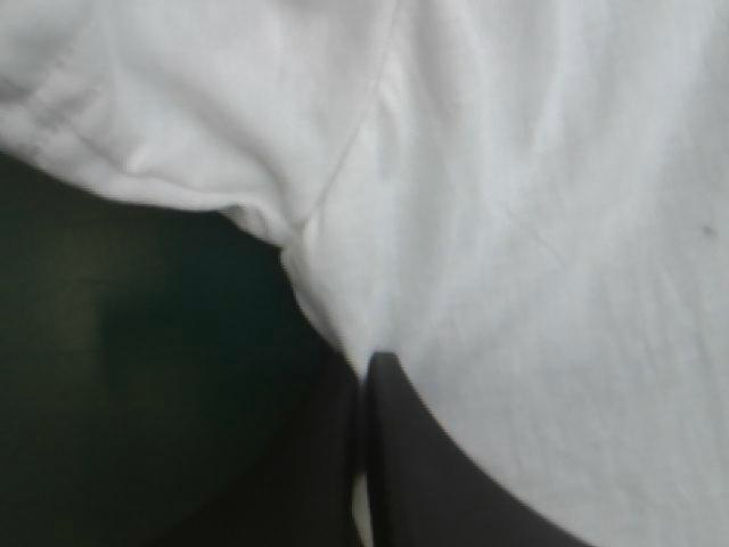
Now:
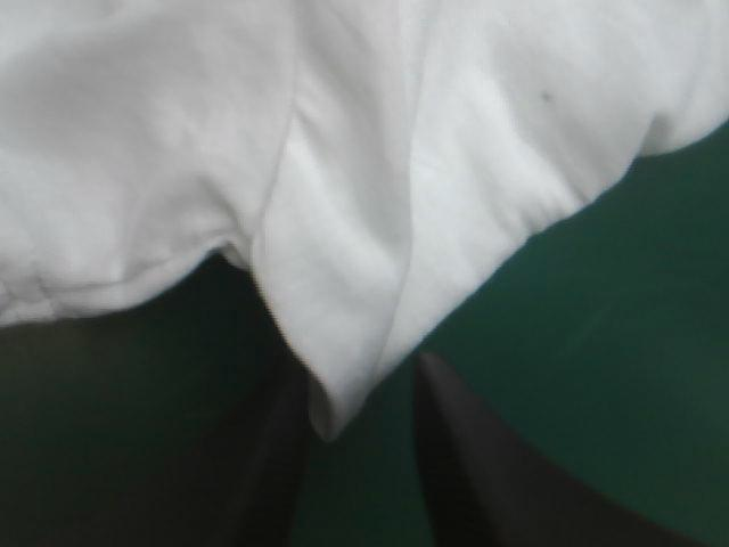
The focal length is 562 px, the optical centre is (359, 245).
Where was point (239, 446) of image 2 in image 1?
on the gripper
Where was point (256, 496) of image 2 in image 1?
on the gripper
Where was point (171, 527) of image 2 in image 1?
on the gripper
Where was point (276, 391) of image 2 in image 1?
on the gripper
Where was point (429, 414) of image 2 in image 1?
on the gripper
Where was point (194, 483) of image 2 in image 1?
on the gripper
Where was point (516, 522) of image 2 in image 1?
on the gripper
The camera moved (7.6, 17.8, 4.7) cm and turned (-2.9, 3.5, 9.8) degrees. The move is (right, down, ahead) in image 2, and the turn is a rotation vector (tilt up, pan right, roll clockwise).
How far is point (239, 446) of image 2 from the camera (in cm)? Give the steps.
Same point in image 1: it moves with the camera, so can't triangulate
Estimated depth ~ 8.1 cm
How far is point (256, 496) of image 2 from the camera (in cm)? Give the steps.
Same point in image 1: it moves with the camera, so can't triangulate
Estimated depth ~ 6.9 cm
